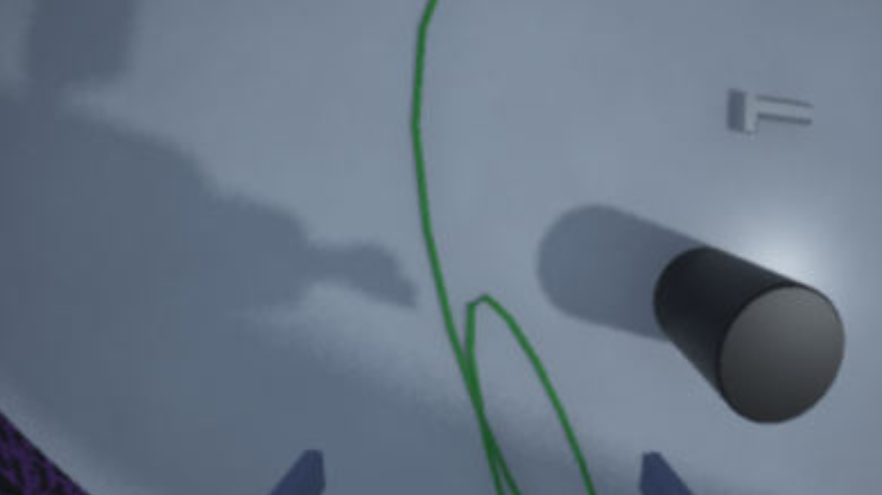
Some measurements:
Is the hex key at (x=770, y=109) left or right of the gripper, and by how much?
Right 4.5 inches
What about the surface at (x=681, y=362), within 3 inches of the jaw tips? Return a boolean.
False
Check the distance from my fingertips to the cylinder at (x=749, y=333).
3.3 inches
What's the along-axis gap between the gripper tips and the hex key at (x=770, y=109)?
3.8 inches
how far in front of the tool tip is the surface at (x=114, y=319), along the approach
4.7 inches
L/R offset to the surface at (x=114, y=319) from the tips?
Left 7.1 inches
